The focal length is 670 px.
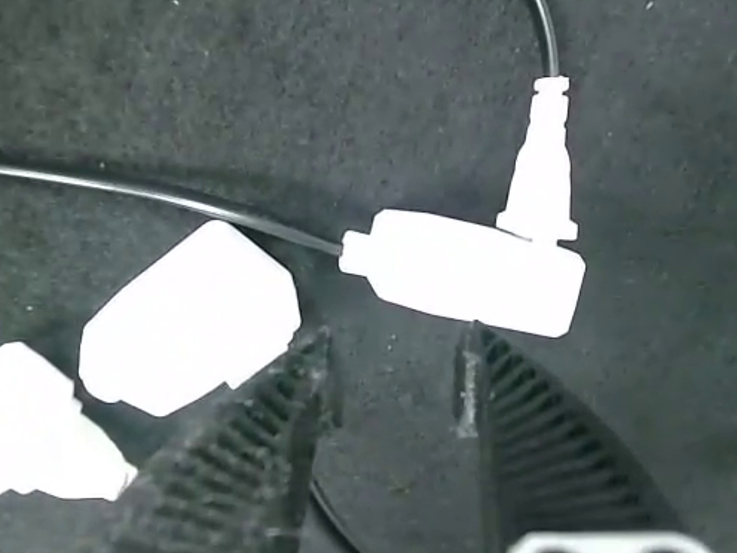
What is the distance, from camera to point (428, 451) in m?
0.202

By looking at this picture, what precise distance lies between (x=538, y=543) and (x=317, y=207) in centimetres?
11.3

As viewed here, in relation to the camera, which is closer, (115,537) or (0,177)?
(115,537)

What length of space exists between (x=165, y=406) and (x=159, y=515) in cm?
9.7

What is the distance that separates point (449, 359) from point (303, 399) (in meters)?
0.085

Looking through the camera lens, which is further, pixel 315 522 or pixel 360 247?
pixel 315 522

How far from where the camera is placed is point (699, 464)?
0.207 metres

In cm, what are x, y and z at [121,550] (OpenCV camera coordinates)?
(-2.9, 3.2, 8.2)

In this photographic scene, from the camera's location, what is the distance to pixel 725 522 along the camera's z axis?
215 mm

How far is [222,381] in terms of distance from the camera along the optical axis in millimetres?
178

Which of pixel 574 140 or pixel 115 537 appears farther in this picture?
pixel 574 140

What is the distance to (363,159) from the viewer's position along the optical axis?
0.562ft

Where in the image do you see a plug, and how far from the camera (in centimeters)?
(549, 176), 16.2 centimeters

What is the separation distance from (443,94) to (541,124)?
2.5cm

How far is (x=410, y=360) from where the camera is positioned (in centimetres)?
19.1

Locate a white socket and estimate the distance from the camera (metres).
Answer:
(467, 272), 0.160 metres

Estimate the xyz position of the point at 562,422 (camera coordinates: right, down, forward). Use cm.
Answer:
(3.0, 2.3, 10.4)

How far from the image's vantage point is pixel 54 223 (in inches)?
6.85

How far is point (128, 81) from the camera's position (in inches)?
6.42
